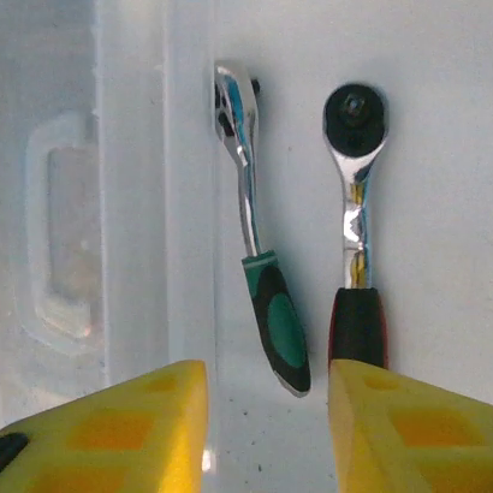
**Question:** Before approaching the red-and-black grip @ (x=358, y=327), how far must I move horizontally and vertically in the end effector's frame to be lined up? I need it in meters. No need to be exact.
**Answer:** Move 0.04 m to the right and 0.05 m down.

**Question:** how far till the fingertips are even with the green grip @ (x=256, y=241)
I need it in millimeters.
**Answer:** 120 mm forward.

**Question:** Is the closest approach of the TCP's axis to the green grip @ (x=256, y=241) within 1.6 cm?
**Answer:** nope

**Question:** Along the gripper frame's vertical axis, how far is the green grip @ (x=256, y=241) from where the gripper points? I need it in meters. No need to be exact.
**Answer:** The up/down offset of the green grip @ (x=256, y=241) from the tool axis, in the end effector's frame, is 0.04 m down.

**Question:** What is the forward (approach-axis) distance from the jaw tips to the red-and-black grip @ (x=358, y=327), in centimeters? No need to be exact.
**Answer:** 8 cm ahead.

